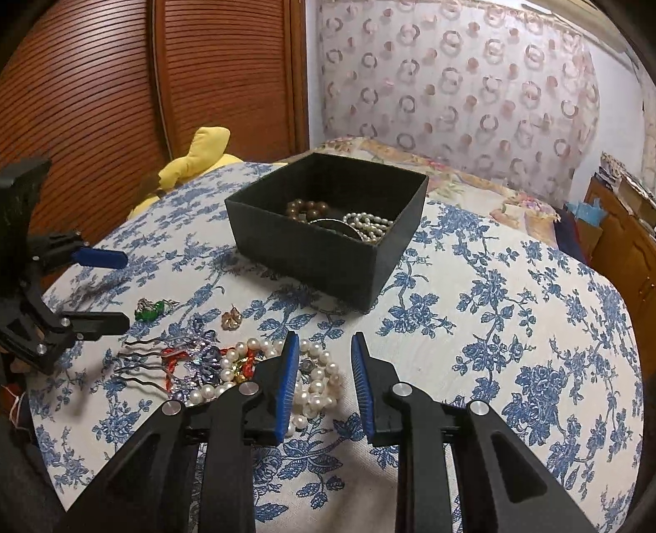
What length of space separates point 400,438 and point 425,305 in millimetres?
126

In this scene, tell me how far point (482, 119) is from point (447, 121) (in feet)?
0.933

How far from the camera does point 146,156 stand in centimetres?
66.9

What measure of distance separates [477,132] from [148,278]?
2.105 m

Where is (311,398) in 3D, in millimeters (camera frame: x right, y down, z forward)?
(-9, 68, 120)

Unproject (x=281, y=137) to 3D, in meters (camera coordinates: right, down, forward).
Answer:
(-0.242, -0.679, 1.212)

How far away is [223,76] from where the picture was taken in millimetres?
753

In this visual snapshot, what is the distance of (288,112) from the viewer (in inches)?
46.42

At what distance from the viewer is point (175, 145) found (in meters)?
0.725

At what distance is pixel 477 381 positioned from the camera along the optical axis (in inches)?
5.03

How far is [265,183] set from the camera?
0.218m

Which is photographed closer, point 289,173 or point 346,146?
point 289,173

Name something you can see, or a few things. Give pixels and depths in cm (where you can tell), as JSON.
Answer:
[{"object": "pearl strand", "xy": [368, 228]}, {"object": "brown bead bracelet", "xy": [308, 210]}, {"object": "wavy metal hair comb", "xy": [144, 366], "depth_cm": 12.9}]

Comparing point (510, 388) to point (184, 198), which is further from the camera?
point (184, 198)

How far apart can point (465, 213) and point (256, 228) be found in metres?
0.237

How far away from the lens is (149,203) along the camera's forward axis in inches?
19.87

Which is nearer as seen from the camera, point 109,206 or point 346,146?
point 109,206

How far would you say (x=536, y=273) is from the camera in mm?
197
